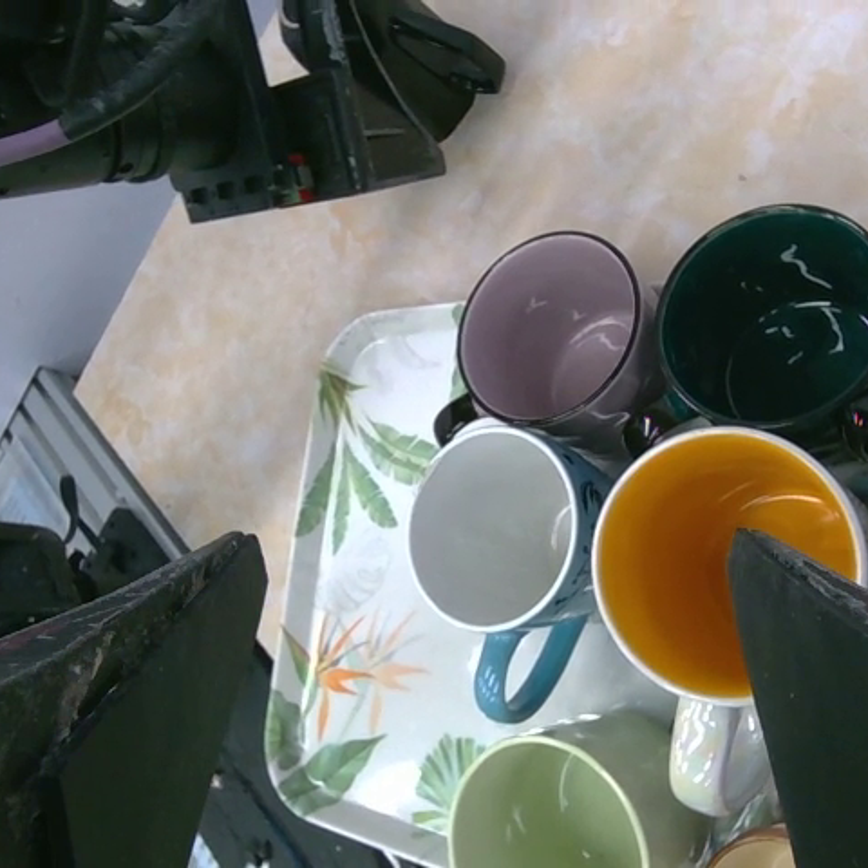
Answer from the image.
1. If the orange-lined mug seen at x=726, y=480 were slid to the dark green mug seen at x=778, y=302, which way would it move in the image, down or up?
up
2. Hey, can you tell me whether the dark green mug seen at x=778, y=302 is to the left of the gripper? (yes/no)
No.
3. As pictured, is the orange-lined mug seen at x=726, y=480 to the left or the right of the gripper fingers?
right
